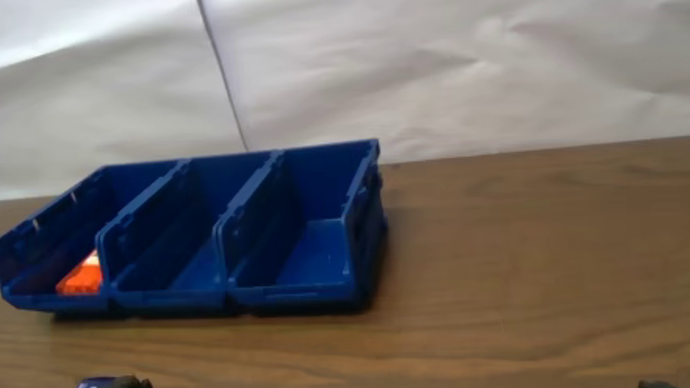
Please tell me whether the point at <299, 165> or the point at <197, 63> is farther from the camera. Reply in plain English.
Answer: The point at <197, 63> is the more distant one.
does the point at <302, 241> sit further than 30 inches away from the lens
Answer: No.
In this picture, how far from the camera is the point at <557, 119>? Reply in plain English.
Answer: Around 22 inches.
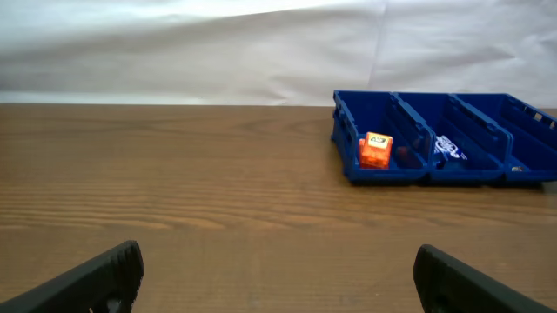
Please tell me whether the point at <184, 189> or the point at <101, 264> is farther from the camera. Reply in plain English.
Answer: The point at <184, 189> is the more distant one.
does the point at <60, 154> sit further than 7.6 inches away from the lens
Answer: Yes.
In this picture, how far from the camera is the point at <262, 85>? Reply in plain English.
Answer: Around 23 inches.
